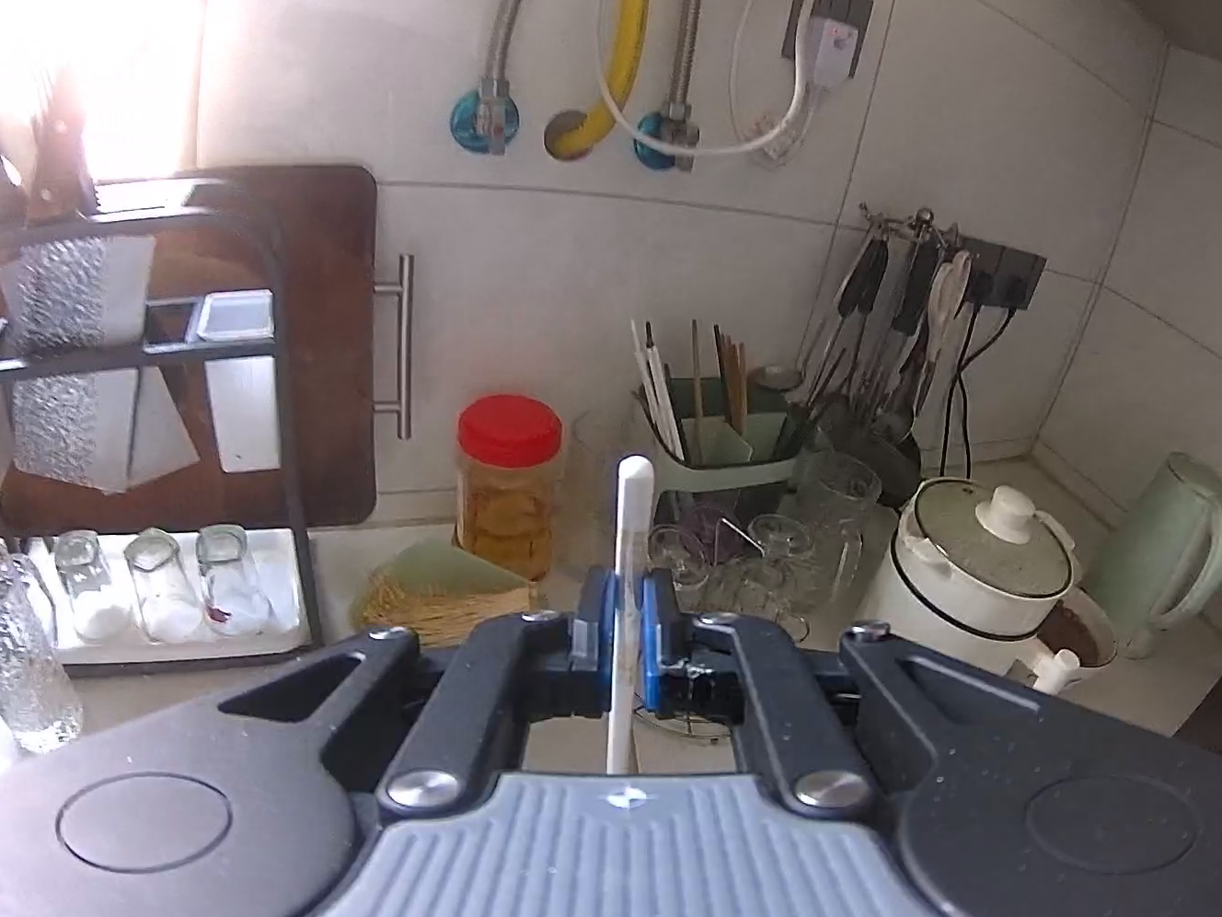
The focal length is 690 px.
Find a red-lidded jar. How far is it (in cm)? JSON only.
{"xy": [508, 481], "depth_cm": 58.0}
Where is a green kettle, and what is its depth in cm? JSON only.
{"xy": [1175, 537], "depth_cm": 61.5}
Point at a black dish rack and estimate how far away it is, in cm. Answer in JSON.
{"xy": [291, 459], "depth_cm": 41.8}
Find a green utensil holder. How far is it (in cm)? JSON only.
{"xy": [724, 445], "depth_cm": 66.8}
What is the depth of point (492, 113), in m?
0.483
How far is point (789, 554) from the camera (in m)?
0.574
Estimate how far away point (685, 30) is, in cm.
49.9
